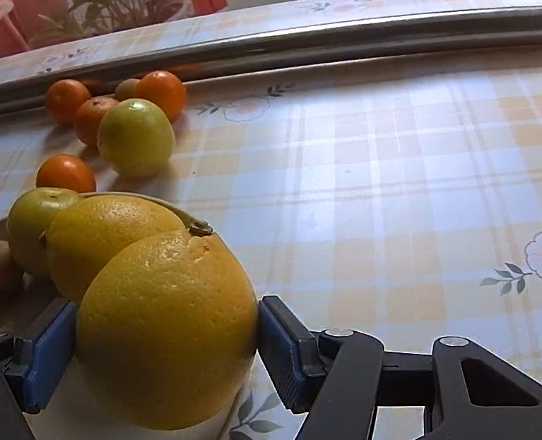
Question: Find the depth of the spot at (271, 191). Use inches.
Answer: 11.1

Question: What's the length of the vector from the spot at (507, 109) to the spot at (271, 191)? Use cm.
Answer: 15.2

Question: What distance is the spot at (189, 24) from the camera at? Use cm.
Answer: 48.2

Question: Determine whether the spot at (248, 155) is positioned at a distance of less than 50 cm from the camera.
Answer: Yep

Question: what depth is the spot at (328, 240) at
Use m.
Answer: 0.249

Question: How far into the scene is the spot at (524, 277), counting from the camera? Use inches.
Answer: 8.2

